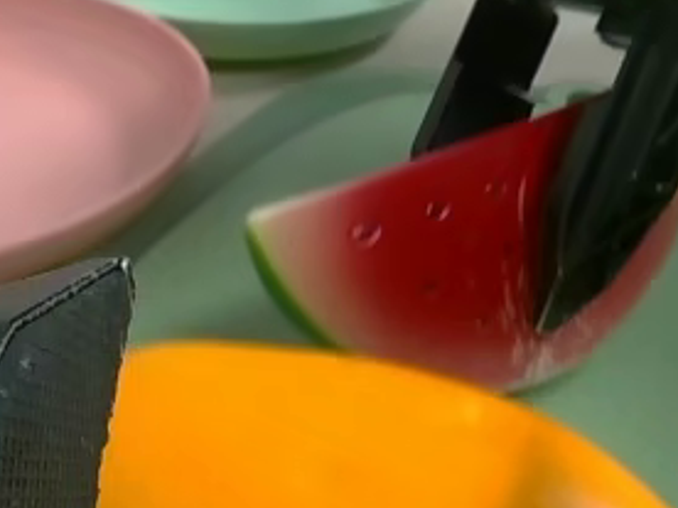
Q: I want to know how far the spot at pixel x=67, y=133 is from the camera.
A: 31.5 centimetres
Q: Depth order question: does the wedge located at x=463, y=256 come after the spot at pixel x=99, y=207 going away from the camera?
A: no
Q: For this image, determine the depth of the spot at pixel x=325, y=366.
A: 14.9 centimetres
Q: Find out if the spot at pixel x=566, y=460 is farther than 7 centimetres from the camera
A: yes
Q: quick q: the spot at pixel x=494, y=222 under 40 centimetres from the cam?
A: yes
